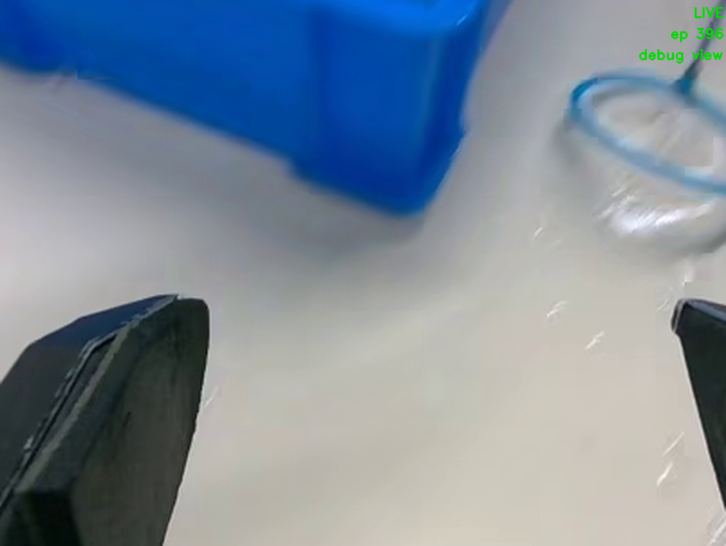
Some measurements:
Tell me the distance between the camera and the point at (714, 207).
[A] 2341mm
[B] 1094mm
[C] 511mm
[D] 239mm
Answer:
[D] 239mm
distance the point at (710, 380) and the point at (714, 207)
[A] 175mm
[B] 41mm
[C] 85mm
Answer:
[A] 175mm
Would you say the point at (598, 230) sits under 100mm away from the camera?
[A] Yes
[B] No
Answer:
[B] No
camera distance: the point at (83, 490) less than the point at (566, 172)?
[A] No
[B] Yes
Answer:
[B] Yes
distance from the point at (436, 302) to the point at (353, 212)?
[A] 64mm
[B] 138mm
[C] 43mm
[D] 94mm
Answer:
[C] 43mm
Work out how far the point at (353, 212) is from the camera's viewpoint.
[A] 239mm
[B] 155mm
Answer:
[A] 239mm
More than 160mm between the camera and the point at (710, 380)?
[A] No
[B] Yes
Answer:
[A] No
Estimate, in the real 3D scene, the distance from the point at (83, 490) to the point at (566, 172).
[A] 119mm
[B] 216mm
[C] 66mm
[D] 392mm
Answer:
[B] 216mm
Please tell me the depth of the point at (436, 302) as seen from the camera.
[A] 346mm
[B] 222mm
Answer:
[B] 222mm
